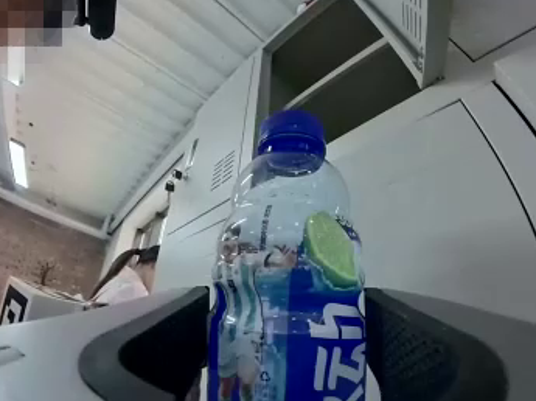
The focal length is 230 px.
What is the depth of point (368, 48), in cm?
36.1
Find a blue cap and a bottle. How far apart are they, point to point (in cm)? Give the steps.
Blue cap: at (288, 131), depth ≈ 11.1 cm
Bottle: at (288, 325), depth ≈ 6.7 cm
Offset in the image plane ≈ 6.8 cm
Depth offset = 11.1 - 6.7 = 4.4 cm
Straight-line distance = √(offset in the image plane² + depth offset²) = √(6.8² + 4.4²) = 8.1 cm
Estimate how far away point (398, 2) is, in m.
0.220
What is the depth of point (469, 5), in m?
0.181
